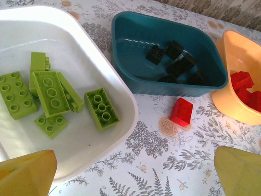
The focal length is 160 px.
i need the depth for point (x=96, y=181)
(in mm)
225 mm

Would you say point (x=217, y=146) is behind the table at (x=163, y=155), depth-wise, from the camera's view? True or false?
true

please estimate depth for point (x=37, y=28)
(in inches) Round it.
10 in

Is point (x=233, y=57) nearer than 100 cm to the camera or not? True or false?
true

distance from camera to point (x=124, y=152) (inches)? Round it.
10 in

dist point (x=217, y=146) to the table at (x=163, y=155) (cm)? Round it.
13 cm

